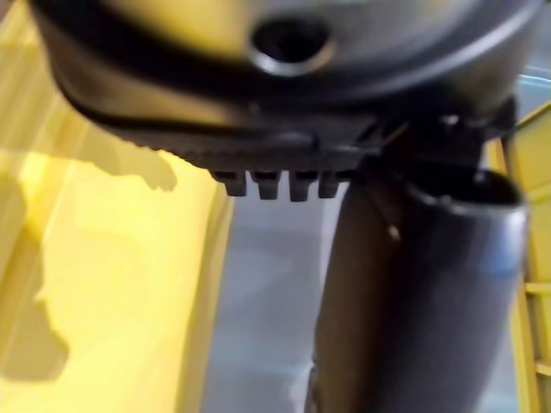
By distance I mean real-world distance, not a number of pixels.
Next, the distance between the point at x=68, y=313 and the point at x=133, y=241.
roughly 2.4 in

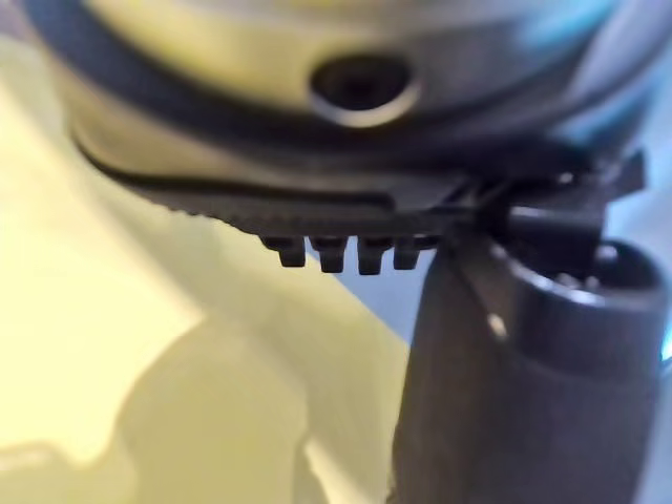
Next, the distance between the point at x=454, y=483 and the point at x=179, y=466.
roughly 4.6 in

